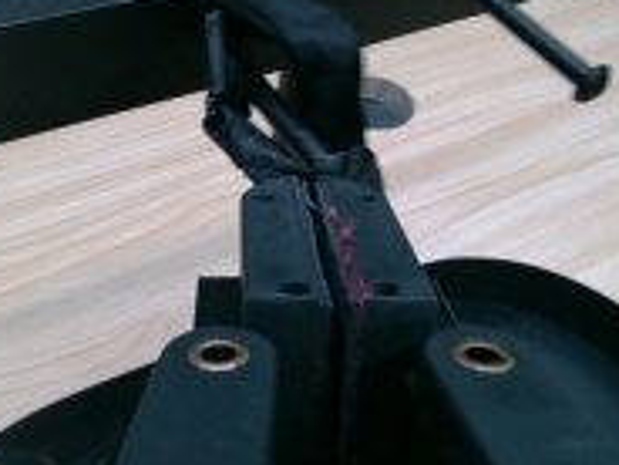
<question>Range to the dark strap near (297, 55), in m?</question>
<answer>Estimated at 0.111m.</answer>
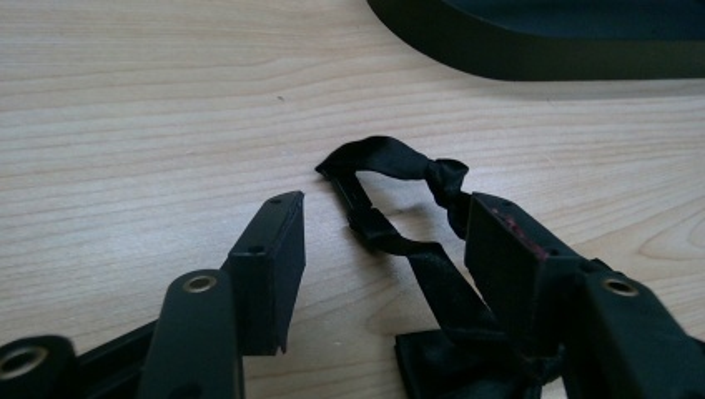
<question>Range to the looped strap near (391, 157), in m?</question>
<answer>Estimated at 0.128m.</answer>
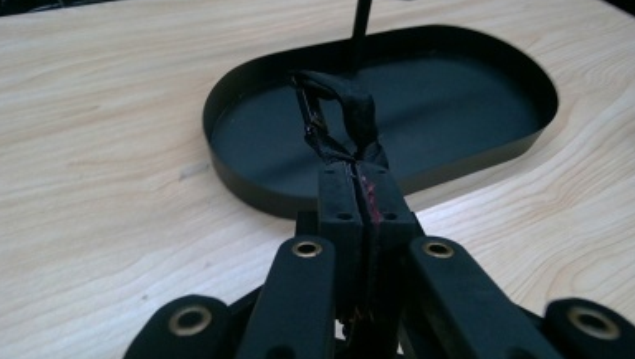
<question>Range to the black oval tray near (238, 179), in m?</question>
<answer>Estimated at 0.229m.</answer>
